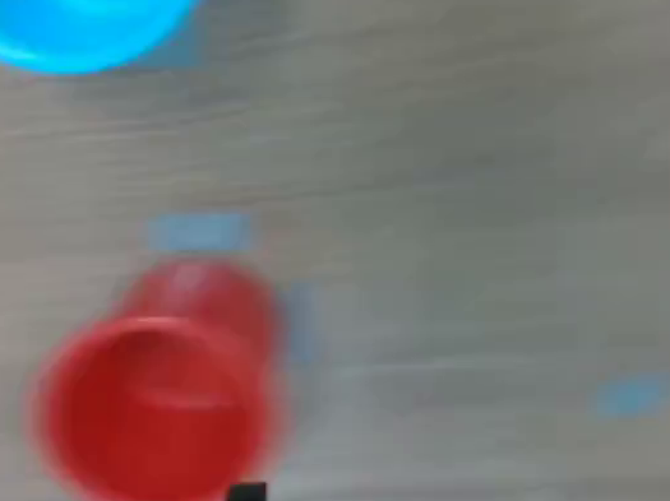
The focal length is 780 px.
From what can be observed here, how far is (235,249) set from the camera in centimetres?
35.1

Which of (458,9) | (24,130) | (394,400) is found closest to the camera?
(458,9)

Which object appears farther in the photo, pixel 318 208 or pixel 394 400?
pixel 394 400

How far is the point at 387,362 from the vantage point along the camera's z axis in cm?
37.4

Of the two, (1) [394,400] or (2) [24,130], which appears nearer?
(2) [24,130]

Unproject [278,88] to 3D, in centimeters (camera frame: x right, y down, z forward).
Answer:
(-2.3, -6.7, 32.0)

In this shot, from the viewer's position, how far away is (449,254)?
1.145 feet

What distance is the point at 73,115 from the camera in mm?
327

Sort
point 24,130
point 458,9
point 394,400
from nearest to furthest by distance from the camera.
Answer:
point 458,9 < point 24,130 < point 394,400

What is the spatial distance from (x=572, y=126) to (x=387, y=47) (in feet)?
0.27

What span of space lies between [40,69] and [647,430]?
12.43 inches

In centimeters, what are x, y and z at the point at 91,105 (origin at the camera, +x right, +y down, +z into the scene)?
(-10.2, -6.1, 32.5)

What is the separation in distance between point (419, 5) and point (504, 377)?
0.18 m

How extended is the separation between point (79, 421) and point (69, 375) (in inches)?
1.31

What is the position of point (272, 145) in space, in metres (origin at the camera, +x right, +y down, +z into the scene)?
(-0.027, -0.045, 0.330)

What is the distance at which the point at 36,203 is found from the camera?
345 millimetres

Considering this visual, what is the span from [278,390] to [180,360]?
5.0cm

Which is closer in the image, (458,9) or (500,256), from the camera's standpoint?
(458,9)

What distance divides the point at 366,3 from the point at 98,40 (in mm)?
103

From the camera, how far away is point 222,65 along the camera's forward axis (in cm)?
31.7

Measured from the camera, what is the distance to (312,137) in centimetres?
32.8

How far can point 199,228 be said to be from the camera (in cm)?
34.7

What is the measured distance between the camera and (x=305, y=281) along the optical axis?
35.7cm
